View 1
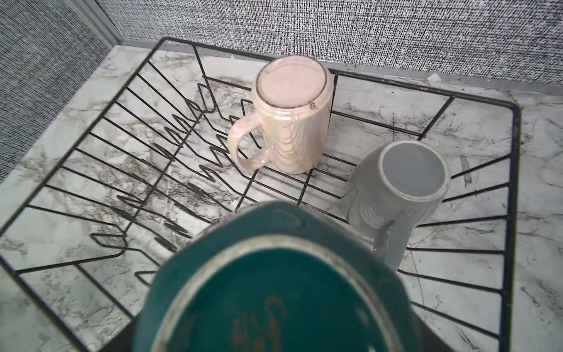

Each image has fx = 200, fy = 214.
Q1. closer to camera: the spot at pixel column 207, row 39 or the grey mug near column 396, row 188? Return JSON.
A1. {"value": "grey mug near column 396, row 188"}

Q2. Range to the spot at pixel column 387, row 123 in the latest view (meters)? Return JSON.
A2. {"value_m": 0.320}

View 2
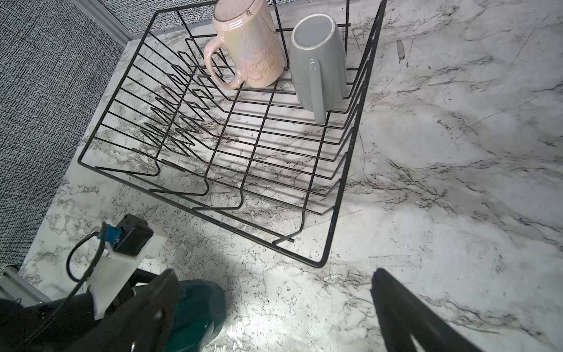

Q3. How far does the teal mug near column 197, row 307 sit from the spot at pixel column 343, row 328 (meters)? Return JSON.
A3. {"value_m": 0.181}

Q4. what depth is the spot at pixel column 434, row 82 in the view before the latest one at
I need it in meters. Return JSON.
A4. {"value_m": 0.335}

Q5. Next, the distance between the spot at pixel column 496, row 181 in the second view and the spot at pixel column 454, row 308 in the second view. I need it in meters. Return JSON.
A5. {"value_m": 0.148}

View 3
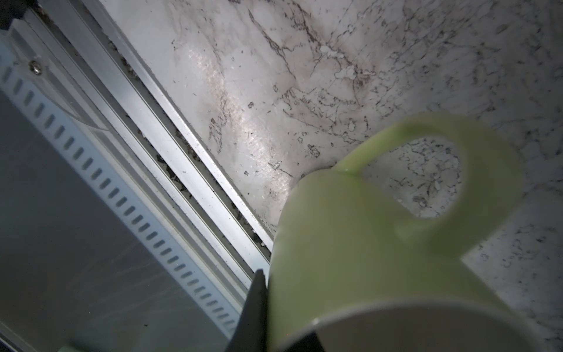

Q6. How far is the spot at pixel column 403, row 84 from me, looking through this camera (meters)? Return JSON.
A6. {"value_m": 0.123}

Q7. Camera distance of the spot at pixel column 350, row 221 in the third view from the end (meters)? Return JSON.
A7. {"value_m": 0.239}

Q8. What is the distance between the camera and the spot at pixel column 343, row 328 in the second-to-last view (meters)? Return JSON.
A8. {"value_m": 0.244}

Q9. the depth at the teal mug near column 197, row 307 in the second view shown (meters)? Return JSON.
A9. {"value_m": 0.237}

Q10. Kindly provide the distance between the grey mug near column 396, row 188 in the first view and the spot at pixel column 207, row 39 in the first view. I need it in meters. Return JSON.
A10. {"value_m": 0.530}

